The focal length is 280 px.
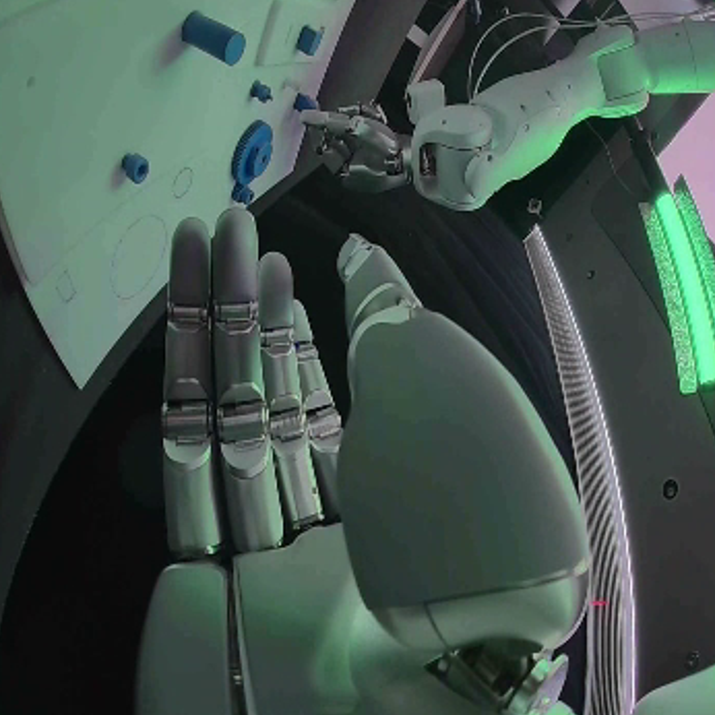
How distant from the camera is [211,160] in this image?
0.708 feet

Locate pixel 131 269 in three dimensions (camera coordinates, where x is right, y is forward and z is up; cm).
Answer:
(-18.8, 18.2, 5.7)

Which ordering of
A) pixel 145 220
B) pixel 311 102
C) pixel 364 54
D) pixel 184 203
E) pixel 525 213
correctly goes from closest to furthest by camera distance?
pixel 145 220
pixel 184 203
pixel 311 102
pixel 364 54
pixel 525 213

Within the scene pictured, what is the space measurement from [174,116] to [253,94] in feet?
0.318

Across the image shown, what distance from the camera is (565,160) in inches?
79.10

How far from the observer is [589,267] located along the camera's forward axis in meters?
1.540

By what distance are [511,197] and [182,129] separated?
2.944 metres

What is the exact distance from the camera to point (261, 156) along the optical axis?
0.264 m

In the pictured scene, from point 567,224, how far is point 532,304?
93.4 centimetres

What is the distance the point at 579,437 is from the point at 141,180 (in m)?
1.723

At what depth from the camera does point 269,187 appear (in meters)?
0.377

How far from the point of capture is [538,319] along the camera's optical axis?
5.626 ft

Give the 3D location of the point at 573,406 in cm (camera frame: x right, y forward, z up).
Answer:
(123.3, 128.3, -22.5)

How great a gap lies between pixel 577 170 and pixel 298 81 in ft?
10.249

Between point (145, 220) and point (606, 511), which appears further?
point (606, 511)

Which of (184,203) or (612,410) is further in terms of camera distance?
(612,410)

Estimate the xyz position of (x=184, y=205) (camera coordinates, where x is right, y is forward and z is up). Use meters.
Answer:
(-0.161, 0.215, 0.112)

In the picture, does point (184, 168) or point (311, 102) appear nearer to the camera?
point (184, 168)

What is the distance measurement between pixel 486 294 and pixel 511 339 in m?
0.247

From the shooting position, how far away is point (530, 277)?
6.628 ft

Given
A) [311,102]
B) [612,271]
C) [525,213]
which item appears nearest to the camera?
[311,102]

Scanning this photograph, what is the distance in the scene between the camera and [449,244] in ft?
4.753

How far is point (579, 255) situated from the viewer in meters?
1.692
